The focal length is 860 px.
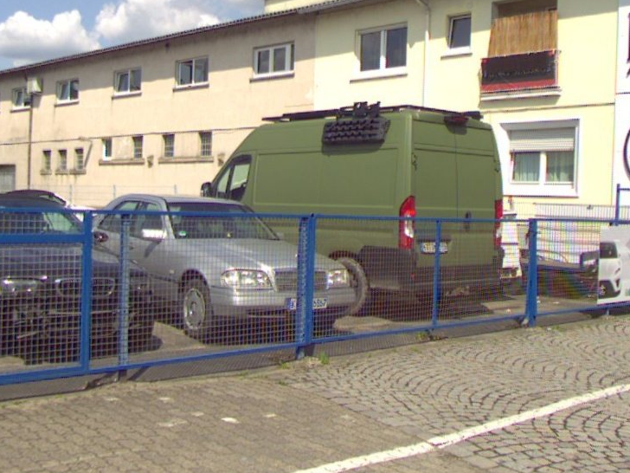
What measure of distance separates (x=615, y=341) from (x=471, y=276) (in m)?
1.64

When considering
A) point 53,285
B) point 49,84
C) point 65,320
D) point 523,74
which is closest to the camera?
point 65,320

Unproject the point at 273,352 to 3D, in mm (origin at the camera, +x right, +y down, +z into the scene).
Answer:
(-400, 1024, 7976)

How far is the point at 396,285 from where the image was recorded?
34.5ft

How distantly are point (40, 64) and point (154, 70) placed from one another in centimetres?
786

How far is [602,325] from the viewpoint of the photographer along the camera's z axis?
10929 mm

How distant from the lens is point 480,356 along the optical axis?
27.2ft

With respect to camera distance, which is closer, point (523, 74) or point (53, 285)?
point (53, 285)

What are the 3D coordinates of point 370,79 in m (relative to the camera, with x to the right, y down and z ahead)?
(1.56, -4.40, 25.23)

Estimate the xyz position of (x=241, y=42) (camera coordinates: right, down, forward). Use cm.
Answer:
(-255, -637, 2907)

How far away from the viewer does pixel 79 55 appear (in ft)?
114

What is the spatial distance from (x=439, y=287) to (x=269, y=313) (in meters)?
3.69

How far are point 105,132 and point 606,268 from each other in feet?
86.5

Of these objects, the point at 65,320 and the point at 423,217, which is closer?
the point at 65,320

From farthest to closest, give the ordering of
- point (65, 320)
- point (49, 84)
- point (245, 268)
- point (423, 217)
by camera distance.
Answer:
point (49, 84), point (423, 217), point (245, 268), point (65, 320)

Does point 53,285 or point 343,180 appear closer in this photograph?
point 53,285

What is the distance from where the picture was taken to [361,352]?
27.1 ft

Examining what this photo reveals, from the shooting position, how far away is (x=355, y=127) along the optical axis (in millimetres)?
10826

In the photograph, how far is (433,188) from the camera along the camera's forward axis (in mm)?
10597

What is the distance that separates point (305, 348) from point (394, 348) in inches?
35.5

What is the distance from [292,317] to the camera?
764cm

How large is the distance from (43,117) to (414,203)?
103 ft

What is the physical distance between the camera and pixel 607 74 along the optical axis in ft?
67.4
